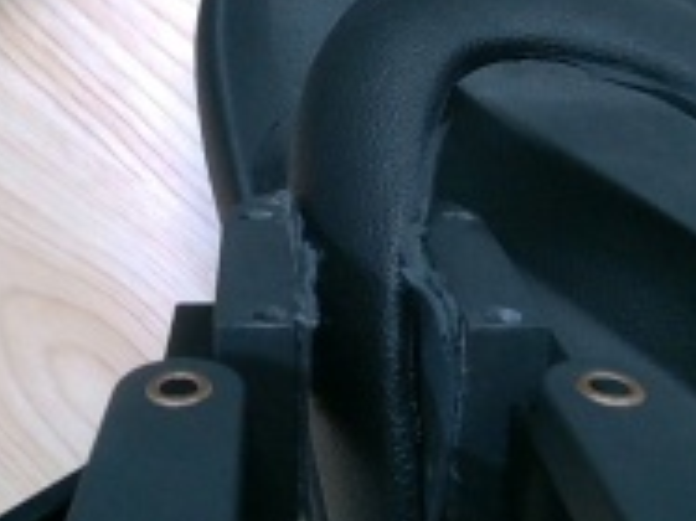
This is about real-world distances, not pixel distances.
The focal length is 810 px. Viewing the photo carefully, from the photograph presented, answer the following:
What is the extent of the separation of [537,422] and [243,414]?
2.6cm

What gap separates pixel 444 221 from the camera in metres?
0.097

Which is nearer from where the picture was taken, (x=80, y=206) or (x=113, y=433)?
(x=113, y=433)

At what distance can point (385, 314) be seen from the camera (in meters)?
0.090

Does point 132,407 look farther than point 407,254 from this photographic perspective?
No

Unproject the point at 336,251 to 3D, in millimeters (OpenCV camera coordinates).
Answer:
(-2, -1, 95)

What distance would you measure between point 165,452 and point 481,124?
0.091 metres

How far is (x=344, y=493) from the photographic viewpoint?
9.1 centimetres

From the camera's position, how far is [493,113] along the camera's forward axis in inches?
5.36

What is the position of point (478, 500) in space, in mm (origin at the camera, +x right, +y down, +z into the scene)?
(12, 23, 80)

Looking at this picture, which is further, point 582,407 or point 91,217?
point 91,217

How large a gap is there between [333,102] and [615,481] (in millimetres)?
61

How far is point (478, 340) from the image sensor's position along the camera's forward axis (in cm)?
7.5

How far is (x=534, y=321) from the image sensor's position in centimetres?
7.6

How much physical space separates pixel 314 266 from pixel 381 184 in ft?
0.043

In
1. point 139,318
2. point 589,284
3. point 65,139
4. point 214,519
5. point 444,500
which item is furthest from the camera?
point 65,139

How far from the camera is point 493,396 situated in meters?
0.077

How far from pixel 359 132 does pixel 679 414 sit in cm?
4.9

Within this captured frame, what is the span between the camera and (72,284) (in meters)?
0.191

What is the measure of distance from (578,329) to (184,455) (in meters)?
0.089

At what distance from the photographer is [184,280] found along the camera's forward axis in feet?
0.614

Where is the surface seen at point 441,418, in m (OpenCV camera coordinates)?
(0.009, 0.015, 0.081)

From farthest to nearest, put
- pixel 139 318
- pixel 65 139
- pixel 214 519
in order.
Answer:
1. pixel 65 139
2. pixel 139 318
3. pixel 214 519
